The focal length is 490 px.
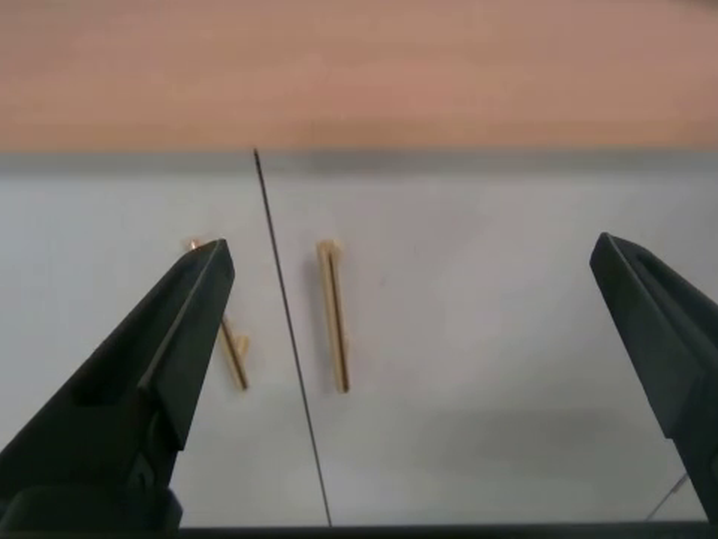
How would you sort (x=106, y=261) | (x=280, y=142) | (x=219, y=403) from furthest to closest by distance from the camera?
1. (x=219, y=403)
2. (x=106, y=261)
3. (x=280, y=142)

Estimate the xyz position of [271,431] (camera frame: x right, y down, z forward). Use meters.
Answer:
(-0.090, 0.169, 0.511)

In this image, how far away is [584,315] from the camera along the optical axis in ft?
1.20

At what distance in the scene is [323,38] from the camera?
0.39 m

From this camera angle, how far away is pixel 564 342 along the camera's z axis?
389mm

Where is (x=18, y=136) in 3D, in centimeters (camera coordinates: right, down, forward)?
(-19.2, -7.5, 28.2)

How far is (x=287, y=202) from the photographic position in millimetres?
296

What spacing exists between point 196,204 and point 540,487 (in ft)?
1.86

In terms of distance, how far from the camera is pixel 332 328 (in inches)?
13.91

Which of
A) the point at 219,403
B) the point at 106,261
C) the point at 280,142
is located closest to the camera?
the point at 280,142

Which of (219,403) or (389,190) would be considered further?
(219,403)

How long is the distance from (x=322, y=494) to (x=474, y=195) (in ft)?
1.66

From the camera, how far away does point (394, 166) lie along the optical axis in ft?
0.90

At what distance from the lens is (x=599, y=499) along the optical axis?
0.65m

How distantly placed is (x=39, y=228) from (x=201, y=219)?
0.10m

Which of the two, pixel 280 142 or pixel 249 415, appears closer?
pixel 280 142

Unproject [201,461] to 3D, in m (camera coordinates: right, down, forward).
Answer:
(-0.180, 0.221, 0.564)

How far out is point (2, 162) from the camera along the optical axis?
27.9 centimetres

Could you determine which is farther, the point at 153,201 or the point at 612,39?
the point at 612,39

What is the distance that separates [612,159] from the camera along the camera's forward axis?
0.27 metres

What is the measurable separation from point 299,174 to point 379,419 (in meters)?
0.30

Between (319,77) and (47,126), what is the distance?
0.545 ft
